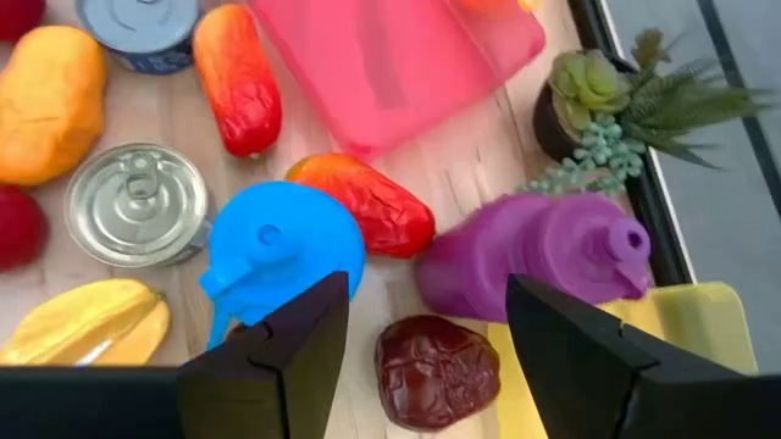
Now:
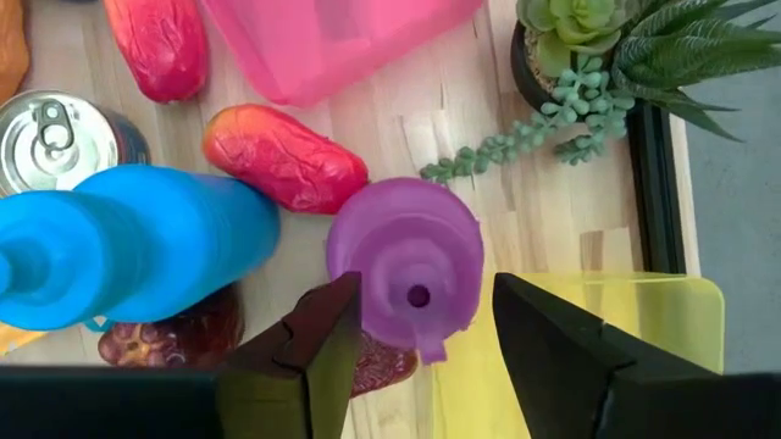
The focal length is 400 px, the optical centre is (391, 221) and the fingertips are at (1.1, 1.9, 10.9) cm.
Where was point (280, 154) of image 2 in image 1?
[365, 196]
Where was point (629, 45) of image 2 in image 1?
[638, 104]
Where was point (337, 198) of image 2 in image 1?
[415, 237]
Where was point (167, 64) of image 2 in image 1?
[256, 120]
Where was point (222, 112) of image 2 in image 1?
[304, 161]
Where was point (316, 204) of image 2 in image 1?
[394, 245]
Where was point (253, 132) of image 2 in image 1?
[340, 177]
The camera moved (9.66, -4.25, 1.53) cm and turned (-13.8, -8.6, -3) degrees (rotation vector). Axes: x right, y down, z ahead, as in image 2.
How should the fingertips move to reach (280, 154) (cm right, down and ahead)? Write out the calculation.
Match in image 1: (365, 196)
Lens distortion: small
Corrected for the turn = (365, 196) rotated by (13.8, 8.6, 3) degrees = (430, 96)
Parallax in x = 430 - 280 = 150 px
Pixels from centre = 430 - 391 = 39 px
Depth = (focal length * move right - pixels from centre * move ahead) / parallax = (400 * 9.66 - 39 * 1.53) / 150 = (3864 - 59.67) / 150 = 3804.33 / 150 = 25.4 cm
Right of the camera = (x - centre x) * depth / focal length = (280 - 391) * 25.4 / 400 = -7.0 cm
Down from the camera = (y - centre y) * depth / focal length = (154 - 221) * 25.4 / 400 = -4.3 cm
Offset = (right, down, depth) - fingertips = (-7.0, -4.3, 25.4) - (1.1, 1.9, 10.9) = (-8.1, -6.2, 14.5) cm
Would closing now pinch that exact spot? no
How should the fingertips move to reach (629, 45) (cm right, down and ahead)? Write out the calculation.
Match in image 1: (638, 104)
Lens distortion: small
Corrected for the turn = (638, 104) rotated by (13.8, 8.6, 3) degrees = (777, -16)
Parallax in x = 777 - 629 = 148 px
Pixels from centre = 777 - 391 = 386 px
Depth = (focal length * move right - pixels from centre * move ahead) / parallax = (400 * 9.66 - 386 * 1.53) / 148 = (3864 - 590.58) / 148 = 3273.42 / 148 = 22.1 cm
Right of the camera: about 13.3 cm
Down from the camera: about -9.8 cm
Offset = (right, down, depth) - fingertips = (13.3, -9.8, 22.1) - (1.1, 1.9, 10.9) = (12.2, -11.7, 11.2) cm
Would closing now pinch that exact spot? no
